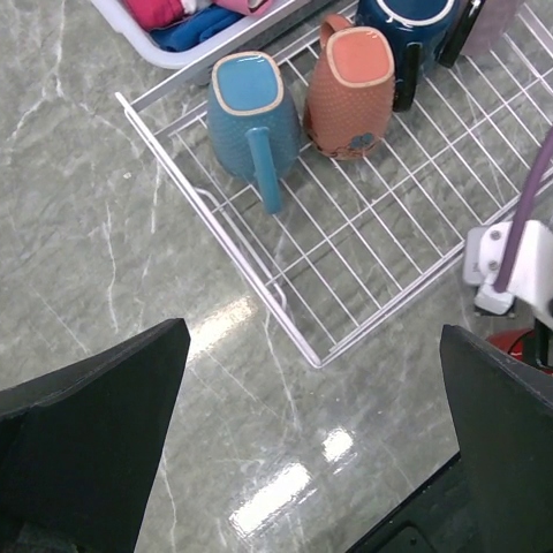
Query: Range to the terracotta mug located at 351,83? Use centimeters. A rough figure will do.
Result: 34 centimeters
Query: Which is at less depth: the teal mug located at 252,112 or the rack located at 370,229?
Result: the teal mug
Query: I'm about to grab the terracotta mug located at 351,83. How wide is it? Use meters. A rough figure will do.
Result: 0.07 meters
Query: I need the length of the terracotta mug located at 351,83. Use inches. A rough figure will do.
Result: 5 inches
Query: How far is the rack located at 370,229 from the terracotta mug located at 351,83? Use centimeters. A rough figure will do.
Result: 17 centimeters
